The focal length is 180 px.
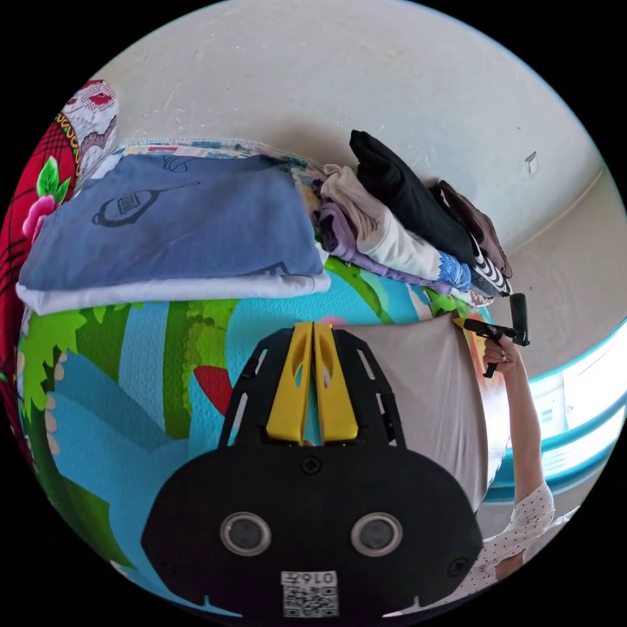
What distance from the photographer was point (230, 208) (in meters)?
0.188

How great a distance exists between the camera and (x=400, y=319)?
33.3cm

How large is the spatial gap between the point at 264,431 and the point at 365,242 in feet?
0.929

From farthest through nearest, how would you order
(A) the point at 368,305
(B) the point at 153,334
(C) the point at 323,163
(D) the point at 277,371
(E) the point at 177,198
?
(C) the point at 323,163
(A) the point at 368,305
(E) the point at 177,198
(B) the point at 153,334
(D) the point at 277,371

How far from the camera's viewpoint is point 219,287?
17.8 centimetres

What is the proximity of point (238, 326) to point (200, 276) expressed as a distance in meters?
0.067

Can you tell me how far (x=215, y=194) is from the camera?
0.648 feet

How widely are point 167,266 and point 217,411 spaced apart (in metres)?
0.151

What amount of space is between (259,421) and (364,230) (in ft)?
1.014

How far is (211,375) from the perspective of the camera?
0.156 m

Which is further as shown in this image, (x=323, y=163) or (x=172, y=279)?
(x=323, y=163)

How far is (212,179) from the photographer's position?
8.86 inches

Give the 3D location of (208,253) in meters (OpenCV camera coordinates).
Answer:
(-0.109, -0.067, 0.161)

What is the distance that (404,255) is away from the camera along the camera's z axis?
28.9cm

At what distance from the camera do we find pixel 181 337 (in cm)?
15.5

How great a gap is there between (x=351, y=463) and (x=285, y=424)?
1.12 inches

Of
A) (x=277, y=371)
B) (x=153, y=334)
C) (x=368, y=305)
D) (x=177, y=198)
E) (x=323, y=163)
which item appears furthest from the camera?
(x=323, y=163)

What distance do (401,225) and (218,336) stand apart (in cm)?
33.2

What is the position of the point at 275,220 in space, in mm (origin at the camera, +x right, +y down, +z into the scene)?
(-50, -122, 204)

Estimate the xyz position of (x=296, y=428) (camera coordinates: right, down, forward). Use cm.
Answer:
(-0.7, 4.1, 6.2)

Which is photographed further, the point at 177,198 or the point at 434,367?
the point at 434,367

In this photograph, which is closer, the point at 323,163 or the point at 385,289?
the point at 385,289

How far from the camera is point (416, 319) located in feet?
1.192
